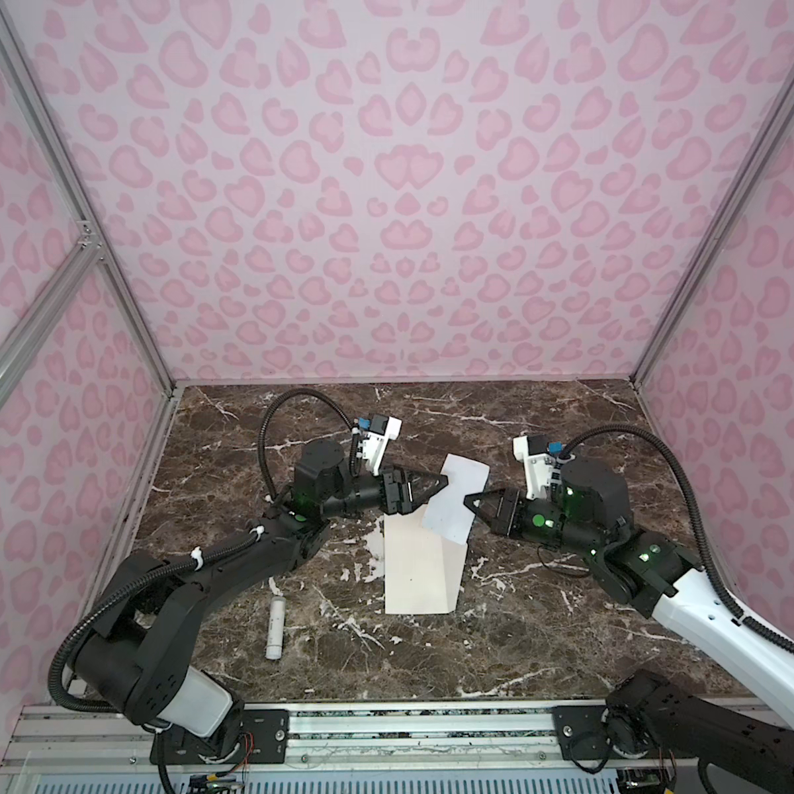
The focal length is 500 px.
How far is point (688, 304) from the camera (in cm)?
106.6
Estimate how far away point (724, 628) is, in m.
0.47
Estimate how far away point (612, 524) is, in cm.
55.7
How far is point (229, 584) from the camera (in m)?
0.53
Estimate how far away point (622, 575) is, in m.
0.54
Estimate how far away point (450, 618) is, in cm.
86.3
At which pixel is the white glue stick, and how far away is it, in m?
(278, 612), 0.856 m
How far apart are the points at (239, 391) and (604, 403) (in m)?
0.89
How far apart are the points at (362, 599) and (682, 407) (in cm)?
83.4
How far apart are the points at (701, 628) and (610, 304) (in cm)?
80.4
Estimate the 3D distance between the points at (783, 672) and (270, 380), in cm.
108.7
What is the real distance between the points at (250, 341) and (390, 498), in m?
0.65
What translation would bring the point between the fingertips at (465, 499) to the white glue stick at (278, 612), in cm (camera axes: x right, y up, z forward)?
-30.3, -21.3, 12.0
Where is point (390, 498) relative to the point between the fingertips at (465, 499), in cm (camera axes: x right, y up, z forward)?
-11.3, 0.7, -3.4
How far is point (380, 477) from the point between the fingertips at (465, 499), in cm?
13.3
